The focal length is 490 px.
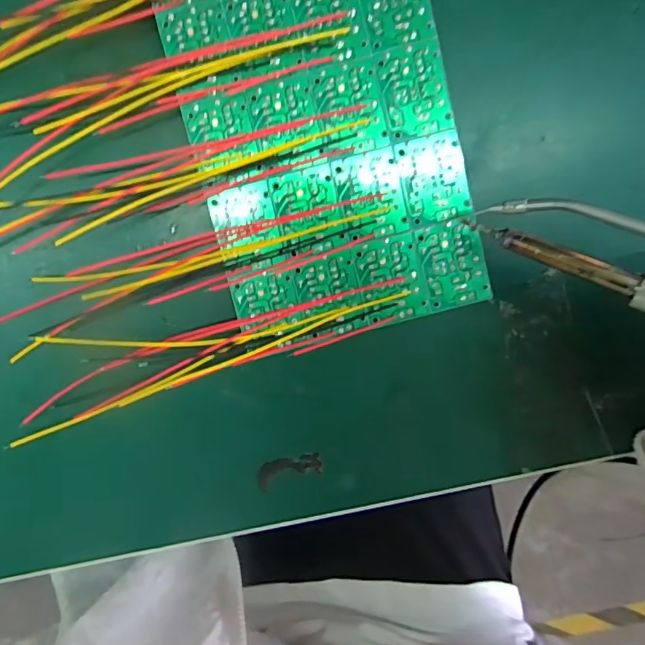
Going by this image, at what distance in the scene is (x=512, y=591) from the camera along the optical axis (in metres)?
0.440

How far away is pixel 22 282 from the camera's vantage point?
20.2cm

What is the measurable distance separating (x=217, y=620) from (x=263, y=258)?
0.630 ft

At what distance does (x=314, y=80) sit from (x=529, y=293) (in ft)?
0.424

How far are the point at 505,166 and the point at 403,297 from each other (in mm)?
71

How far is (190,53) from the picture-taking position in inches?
6.87

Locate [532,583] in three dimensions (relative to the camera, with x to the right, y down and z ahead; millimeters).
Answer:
(447, 556, 1183)

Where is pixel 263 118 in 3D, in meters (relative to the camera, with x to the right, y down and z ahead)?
(-0.024, -0.081, 0.183)

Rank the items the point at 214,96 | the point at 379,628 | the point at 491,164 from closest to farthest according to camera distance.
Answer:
1. the point at 214,96
2. the point at 491,164
3. the point at 379,628

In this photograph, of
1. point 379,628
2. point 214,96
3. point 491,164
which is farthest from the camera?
point 379,628

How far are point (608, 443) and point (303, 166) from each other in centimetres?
18.5

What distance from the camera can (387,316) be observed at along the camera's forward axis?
0.204 metres

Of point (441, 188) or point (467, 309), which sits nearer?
point (441, 188)

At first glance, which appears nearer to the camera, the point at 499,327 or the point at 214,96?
the point at 214,96

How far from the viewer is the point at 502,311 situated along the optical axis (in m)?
0.223

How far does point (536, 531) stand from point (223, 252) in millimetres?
1178

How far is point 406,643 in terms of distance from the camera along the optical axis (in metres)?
0.369

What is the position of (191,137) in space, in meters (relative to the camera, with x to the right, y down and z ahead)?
(-0.052, -0.073, 0.182)

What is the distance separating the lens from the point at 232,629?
26.1 centimetres

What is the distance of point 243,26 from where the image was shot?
17.5cm

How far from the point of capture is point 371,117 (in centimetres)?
18.6

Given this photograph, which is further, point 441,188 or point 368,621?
point 368,621

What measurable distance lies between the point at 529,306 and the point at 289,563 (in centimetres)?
27.2
